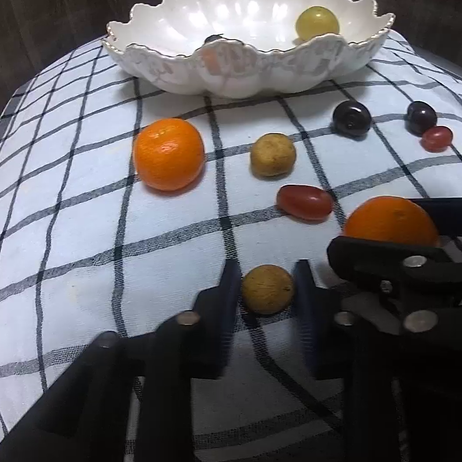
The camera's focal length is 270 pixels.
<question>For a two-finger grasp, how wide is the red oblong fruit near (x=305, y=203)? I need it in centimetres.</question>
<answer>Around 1.9 cm, I'd say.</answer>
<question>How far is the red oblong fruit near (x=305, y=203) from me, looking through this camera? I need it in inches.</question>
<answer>Roughly 5.4 in from the viewpoint.</answer>
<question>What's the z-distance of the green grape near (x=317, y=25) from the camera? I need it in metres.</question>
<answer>Somewhere near 0.235 m.</answer>
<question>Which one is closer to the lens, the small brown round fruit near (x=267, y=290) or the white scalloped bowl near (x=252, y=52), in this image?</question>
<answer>Looks like the small brown round fruit.</answer>
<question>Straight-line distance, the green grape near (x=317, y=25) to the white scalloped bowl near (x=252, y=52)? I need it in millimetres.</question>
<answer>It's about 148 mm.</answer>
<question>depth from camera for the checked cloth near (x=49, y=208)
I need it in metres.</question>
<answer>Roughly 0.148 m.</answer>
